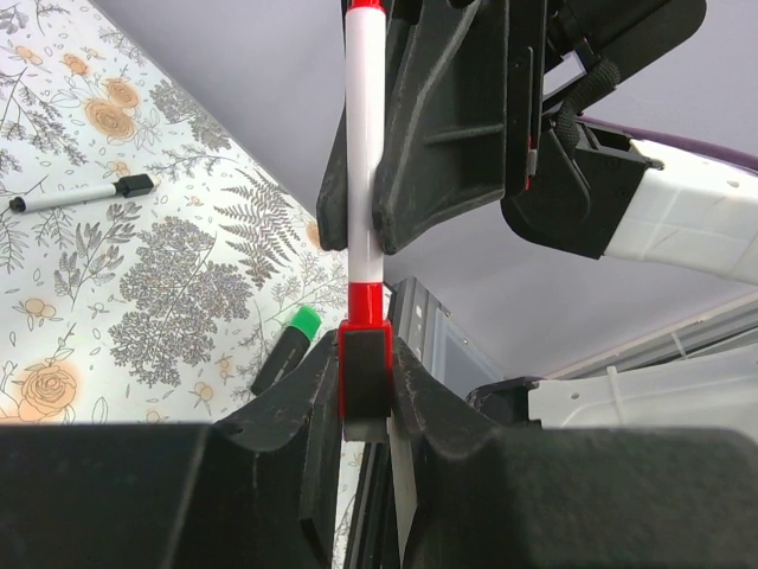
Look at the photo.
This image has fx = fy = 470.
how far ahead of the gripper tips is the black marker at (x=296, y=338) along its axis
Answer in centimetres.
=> 14.3 centimetres
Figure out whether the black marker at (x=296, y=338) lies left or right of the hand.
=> left
